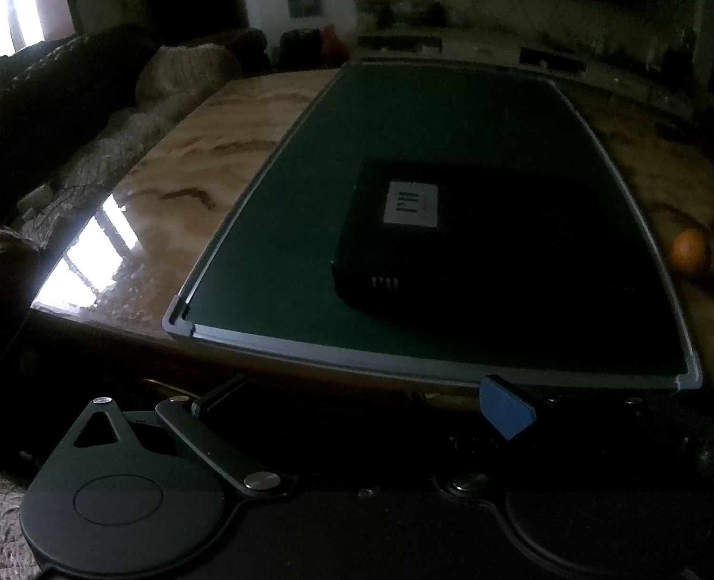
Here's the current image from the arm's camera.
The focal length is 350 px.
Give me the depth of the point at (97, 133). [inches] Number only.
42.7

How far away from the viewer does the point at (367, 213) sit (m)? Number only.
0.323

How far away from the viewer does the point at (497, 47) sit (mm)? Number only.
1532

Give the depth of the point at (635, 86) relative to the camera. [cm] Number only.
135.2

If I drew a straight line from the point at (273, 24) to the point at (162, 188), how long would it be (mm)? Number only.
2079

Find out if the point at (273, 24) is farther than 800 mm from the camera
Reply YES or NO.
YES

